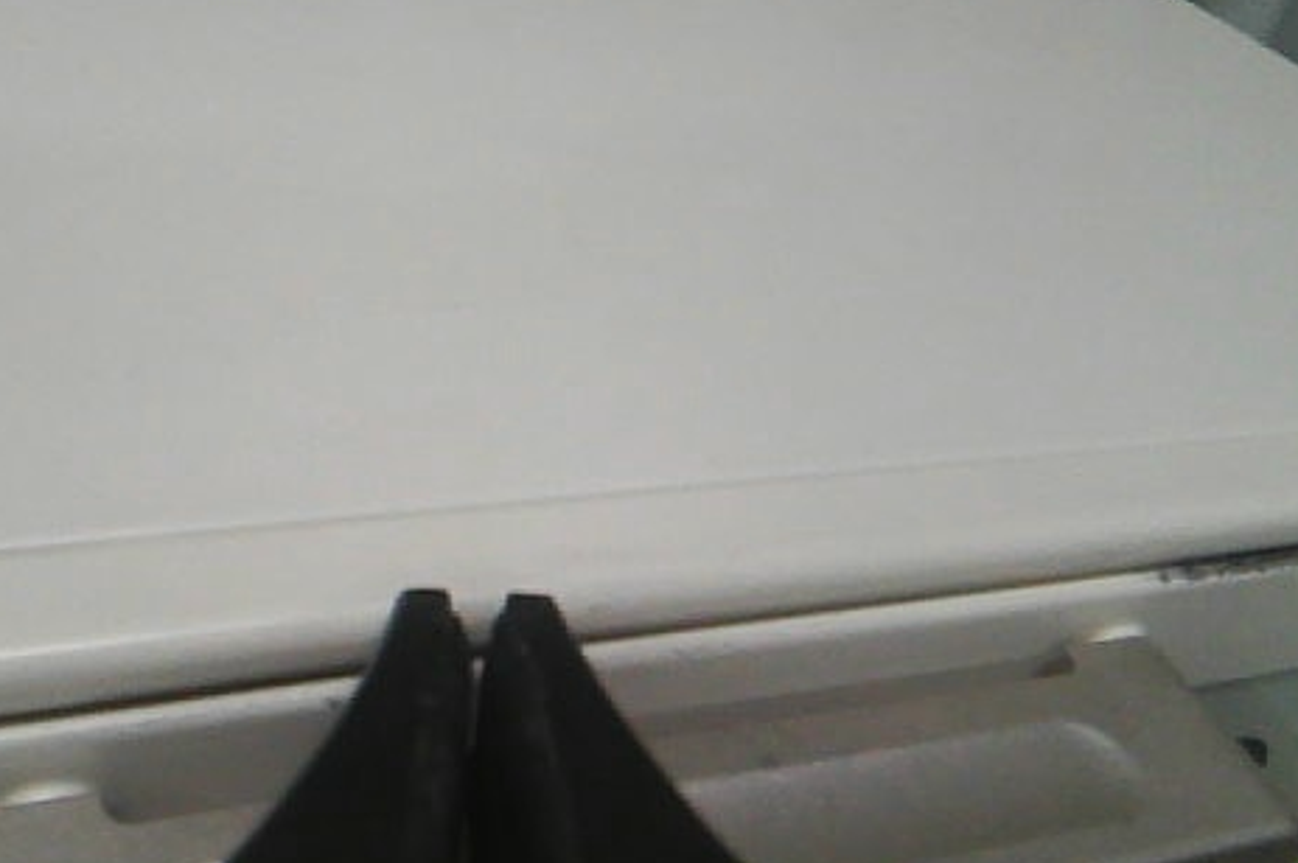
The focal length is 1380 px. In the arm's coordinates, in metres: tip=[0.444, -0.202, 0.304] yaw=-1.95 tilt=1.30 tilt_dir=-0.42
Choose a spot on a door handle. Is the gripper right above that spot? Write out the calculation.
Door handle: pixel (929, 769)
Going straight down, the gripper lands at: (470, 712)
Gap right in the picture ≈ 0.048 m
Gap up in the picture ≈ 0.009 m (measured parallel to the ground, though from here the point appears below the landing spot)
Picture right, in the arm's axes = (cos(yaw), sin(yaw)) = (cos(-1.95), sin(-1.95)) = (-0.370, -0.929)
Picture up, in the arm's axes = (-sin(yaw), cos(yaw)) = (0.929, -0.370)
Move = gap right · picture right + gap up · picture up = 0.048 · (-0.370, -0.929) + 0.009 · (0.929, -0.370) = (-0.009, -0.048) m
Target = tip + move = (0.444, -0.202) + (-0.009, -0.048) = (0.435, -0.250) m
Length of the move = √((-0.009)² + (-0.048)²) = 0.049 m
Lined up (within 0.02 m)? 0.049 ≥ 0.02, so no
